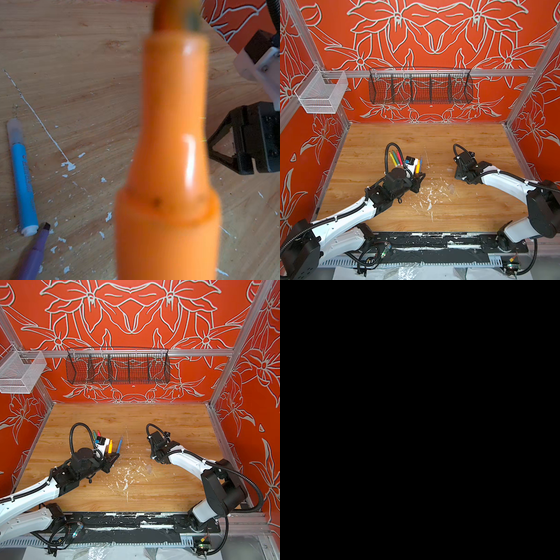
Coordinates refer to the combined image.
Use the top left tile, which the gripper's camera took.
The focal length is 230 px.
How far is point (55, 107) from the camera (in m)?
0.33
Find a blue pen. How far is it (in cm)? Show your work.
Pixel: (23, 175)
Edges: (16, 119), (30, 235)
Size in the image = sqrt((30 - 16)^2 + (235 - 119)^2) = 117 px
Physical size ≈ 13.5 cm
Distance from the camera = focal length * physical size / size in the image = 230 * 13.5 / 117 = 26.5 cm
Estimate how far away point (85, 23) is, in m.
0.47
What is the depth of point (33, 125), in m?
0.30
